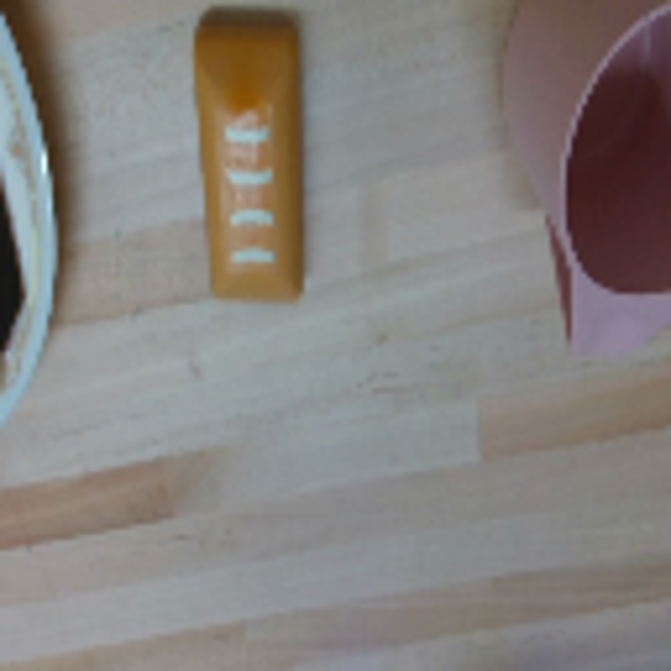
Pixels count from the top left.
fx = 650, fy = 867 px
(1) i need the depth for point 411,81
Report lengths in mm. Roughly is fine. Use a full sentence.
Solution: Seen from the camera, point 411,81 lies at a depth of 301 mm.
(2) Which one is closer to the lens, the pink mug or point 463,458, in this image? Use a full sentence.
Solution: Of the pink mug and point 463,458, the one in front from the camera's view is the pink mug.
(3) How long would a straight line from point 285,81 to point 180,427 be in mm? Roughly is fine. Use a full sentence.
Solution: The distance separating point 285,81 and point 180,427 is roughly 160 mm.
